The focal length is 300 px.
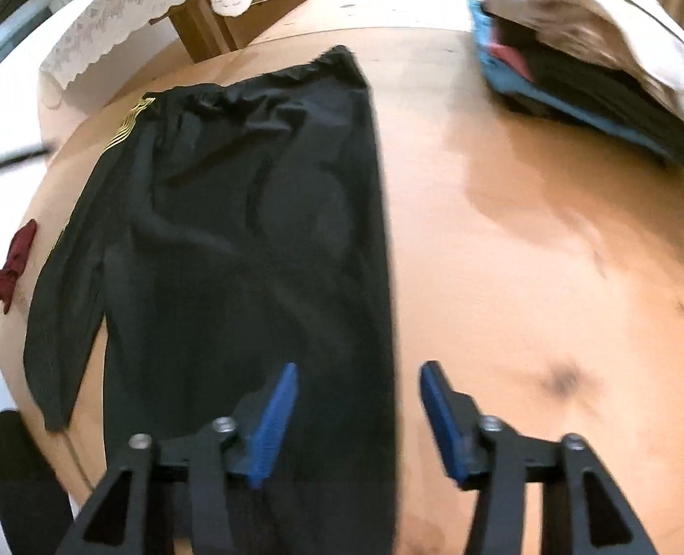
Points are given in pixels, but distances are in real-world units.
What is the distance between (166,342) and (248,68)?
40.9 cm

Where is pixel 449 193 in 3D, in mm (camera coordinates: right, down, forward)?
(74, -59, 193)

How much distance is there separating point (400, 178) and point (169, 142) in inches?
10.39

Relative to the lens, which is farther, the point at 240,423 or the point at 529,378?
the point at 529,378

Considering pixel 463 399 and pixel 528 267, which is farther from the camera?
pixel 528 267

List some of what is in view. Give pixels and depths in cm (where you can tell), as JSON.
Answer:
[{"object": "dark red cloth", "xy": [15, 266]}, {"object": "wooden table", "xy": [550, 266], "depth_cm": 15.7}]

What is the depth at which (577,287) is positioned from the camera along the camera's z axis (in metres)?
0.148

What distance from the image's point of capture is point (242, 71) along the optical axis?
1.186ft

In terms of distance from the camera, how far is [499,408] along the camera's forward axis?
13.3 cm

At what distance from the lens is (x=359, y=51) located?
12.50 inches

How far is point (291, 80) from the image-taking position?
0.874 feet

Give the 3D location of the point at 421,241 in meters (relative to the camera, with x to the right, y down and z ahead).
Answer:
(0.050, -0.023, 0.182)

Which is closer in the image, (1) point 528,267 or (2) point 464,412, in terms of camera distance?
(2) point 464,412

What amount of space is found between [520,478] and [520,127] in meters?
0.271

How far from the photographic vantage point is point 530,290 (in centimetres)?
15.4

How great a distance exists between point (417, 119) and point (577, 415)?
257 mm

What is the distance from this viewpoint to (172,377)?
6.77 inches

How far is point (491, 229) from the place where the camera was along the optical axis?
0.577 feet
